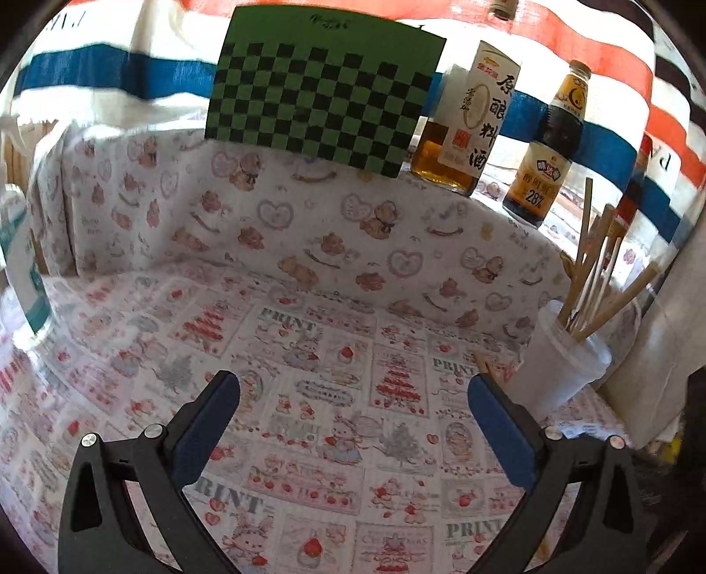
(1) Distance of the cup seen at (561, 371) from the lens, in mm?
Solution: 175 mm.
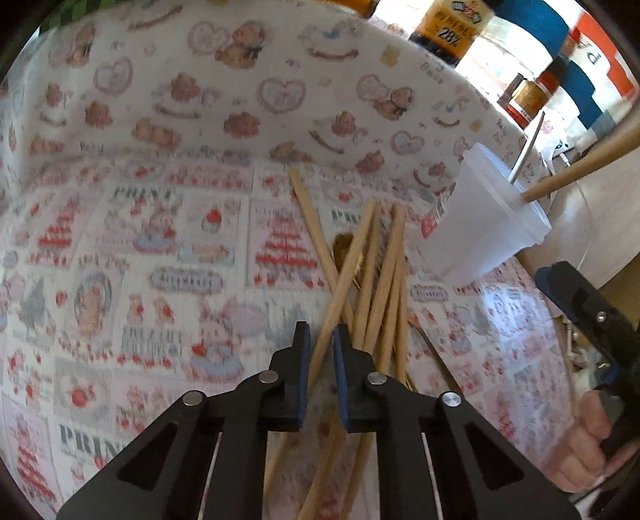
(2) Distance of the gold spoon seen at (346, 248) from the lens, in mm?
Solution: 171 mm.
